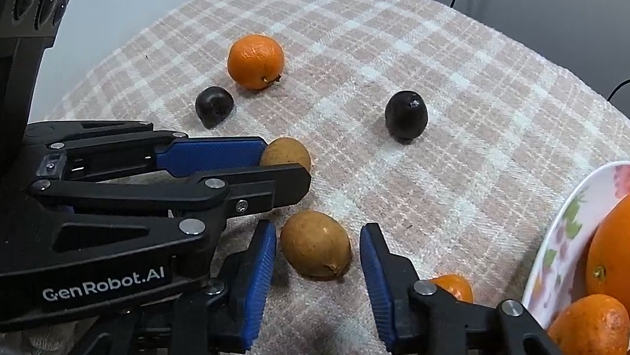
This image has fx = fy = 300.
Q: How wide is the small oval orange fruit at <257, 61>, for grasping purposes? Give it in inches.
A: roughly 1.4 inches
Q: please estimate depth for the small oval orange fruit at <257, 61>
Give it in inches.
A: That's 7.0 inches.
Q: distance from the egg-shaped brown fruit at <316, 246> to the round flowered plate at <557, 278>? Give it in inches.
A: Roughly 4.1 inches in a straight line.
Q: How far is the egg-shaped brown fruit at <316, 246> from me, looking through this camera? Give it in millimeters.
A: Looks like 110 millimeters.
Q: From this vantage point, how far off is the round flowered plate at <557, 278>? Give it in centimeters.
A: 8.5 centimeters or so.
